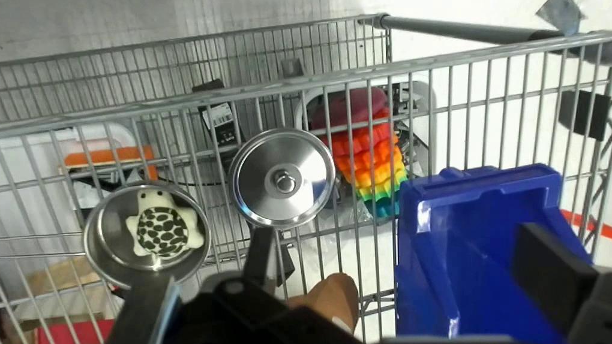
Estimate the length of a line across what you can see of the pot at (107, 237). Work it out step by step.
Real size ~ 10.1 cm
Edges: (83, 241), (208, 225)
Size in pixels = sqrt((208 - 83)**2 + (241 - 225)**2) = 126 px
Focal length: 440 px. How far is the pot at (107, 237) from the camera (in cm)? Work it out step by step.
Distance = focal length * real size / size in pixels = 440 * 10.1 / 126 = 35.3 cm
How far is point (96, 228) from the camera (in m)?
0.368
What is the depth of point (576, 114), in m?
0.466
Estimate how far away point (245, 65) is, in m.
0.970
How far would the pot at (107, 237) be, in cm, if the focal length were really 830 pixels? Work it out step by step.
Distance = focal length * real size / size in pixels = 830 * 10.1 / 126 = 66.5 cm
